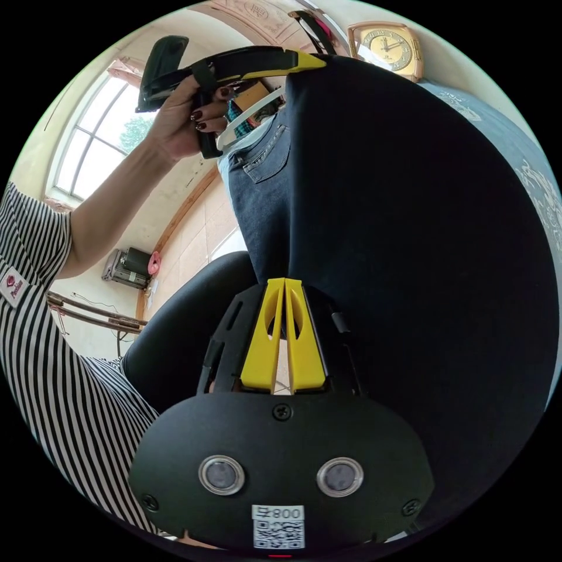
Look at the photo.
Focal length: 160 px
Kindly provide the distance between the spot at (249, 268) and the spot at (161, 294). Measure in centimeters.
It's about 269.5 centimeters.
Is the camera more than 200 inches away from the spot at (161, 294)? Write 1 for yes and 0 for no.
0
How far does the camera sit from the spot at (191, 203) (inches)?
102.7 inches from the camera.
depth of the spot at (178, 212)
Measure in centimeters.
Close to 264.1 centimeters.
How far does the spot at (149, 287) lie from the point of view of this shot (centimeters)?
275.4 centimeters, roughly.
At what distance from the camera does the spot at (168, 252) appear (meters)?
I'd estimate 2.536 meters.
